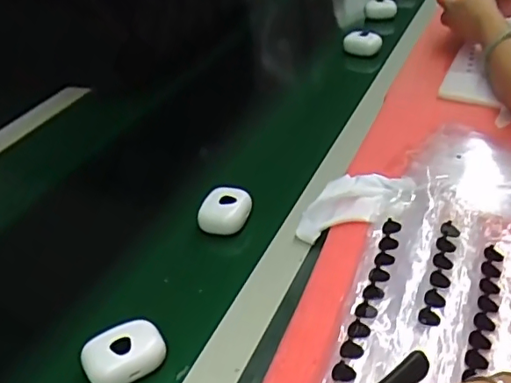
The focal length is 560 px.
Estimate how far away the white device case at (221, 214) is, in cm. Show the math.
Edge pixels: (198, 211), (251, 211)
Real span ≈ 5.4 cm
Apparent span = 251 − 198 = 53 px
Depth = focal length × real span ÷ apparent span = 560 × 5.4 ÷ 53 = 57.1 cm
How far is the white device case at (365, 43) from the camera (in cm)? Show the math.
Edge pixels: (342, 43), (382, 43)
Real span ≈ 6.0 cm
Apparent span = 382 − 342 = 40 px
Depth = focal length × real span ÷ apparent span = 560 × 6.0 ÷ 40 = 84.0 cm
